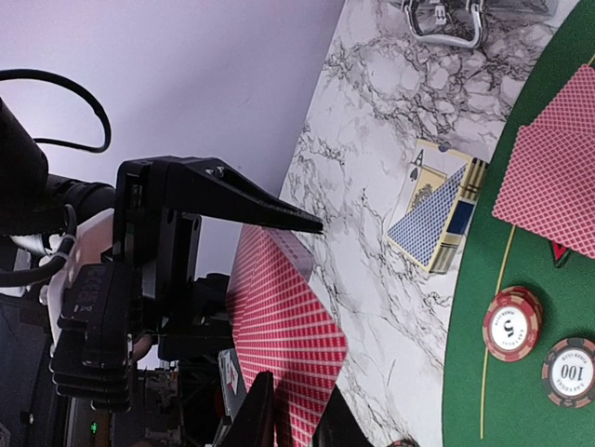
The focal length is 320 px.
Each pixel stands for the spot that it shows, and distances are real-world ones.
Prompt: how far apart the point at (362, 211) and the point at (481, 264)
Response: about 168 millimetres

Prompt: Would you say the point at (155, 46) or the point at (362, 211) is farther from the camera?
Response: the point at (155, 46)

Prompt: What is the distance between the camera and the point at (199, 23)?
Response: about 449 millimetres

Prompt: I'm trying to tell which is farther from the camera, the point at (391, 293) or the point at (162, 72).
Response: the point at (162, 72)

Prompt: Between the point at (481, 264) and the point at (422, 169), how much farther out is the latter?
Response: about 43 millimetres

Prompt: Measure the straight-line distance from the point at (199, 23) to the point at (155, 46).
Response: about 82 millimetres

